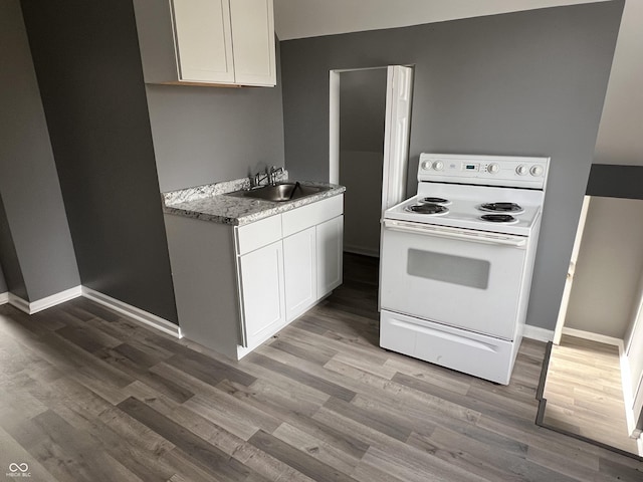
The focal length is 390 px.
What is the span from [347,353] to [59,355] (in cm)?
183

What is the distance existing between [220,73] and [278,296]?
1.40 m

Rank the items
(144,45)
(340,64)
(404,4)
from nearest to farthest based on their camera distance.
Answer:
(144,45) → (404,4) → (340,64)

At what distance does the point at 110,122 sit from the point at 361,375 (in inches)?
86.4

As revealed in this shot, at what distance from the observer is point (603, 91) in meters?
2.15

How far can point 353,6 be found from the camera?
8.60 ft

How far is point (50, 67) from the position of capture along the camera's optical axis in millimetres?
2666

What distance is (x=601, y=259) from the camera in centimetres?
377

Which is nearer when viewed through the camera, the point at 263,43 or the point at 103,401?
the point at 103,401

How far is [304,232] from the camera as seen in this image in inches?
107

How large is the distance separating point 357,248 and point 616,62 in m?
2.66

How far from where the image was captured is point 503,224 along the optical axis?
1.99 meters

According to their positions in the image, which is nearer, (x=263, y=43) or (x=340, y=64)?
(x=263, y=43)

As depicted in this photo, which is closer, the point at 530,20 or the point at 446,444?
the point at 446,444

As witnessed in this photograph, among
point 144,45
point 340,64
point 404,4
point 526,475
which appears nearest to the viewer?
point 526,475

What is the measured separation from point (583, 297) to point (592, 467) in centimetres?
267

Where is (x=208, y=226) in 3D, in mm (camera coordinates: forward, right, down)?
(2260, -652, -84)

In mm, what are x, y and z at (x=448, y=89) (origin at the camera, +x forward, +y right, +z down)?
(2596, 843, -1002)

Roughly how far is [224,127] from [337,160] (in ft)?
3.22

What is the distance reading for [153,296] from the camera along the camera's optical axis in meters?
2.74

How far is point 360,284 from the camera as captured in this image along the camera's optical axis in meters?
3.54

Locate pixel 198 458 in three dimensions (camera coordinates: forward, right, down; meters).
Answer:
(1.75, -0.55, 0.97)

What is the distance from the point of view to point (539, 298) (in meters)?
2.60
